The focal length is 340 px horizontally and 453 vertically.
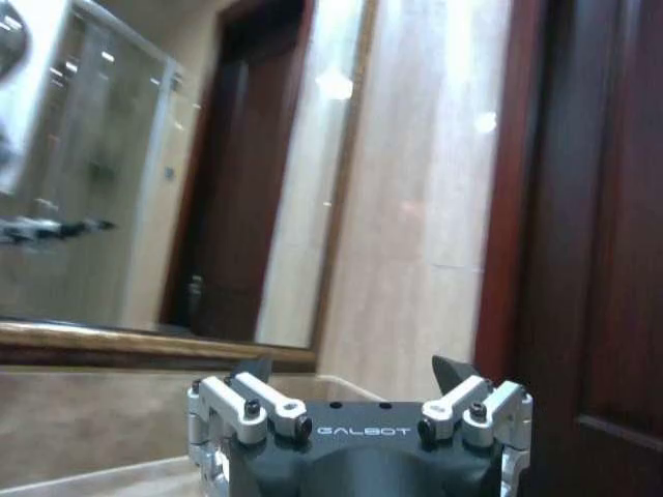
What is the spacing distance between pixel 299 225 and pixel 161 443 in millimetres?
653

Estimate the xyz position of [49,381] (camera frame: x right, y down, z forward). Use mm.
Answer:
(-410, 134, 473)

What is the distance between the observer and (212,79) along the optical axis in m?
1.762

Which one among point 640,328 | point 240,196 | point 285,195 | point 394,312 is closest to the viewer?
point 640,328

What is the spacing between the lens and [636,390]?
2.134 feet

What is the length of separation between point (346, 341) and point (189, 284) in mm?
797

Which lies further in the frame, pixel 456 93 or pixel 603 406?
pixel 456 93

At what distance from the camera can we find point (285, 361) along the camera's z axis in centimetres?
80.8

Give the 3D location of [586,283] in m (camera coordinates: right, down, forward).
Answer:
(0.535, 0.045, 0.723)

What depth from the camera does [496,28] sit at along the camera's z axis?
0.850 metres

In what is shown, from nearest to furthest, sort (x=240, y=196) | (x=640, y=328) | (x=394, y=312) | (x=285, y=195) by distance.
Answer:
(x=640, y=328)
(x=394, y=312)
(x=285, y=195)
(x=240, y=196)

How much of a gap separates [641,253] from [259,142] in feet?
4.311

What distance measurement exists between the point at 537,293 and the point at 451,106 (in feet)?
1.356

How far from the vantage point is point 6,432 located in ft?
1.462

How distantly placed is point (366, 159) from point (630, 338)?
0.700m

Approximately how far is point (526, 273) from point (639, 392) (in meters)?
0.255

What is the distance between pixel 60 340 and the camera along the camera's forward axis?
46.8cm

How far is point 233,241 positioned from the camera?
1396mm

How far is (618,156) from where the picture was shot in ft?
2.381

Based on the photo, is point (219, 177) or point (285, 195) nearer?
point (285, 195)

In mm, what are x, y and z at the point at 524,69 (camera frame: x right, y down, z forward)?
(424, -317, 763)

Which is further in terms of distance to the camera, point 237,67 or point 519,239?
point 237,67

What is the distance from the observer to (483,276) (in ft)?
2.440
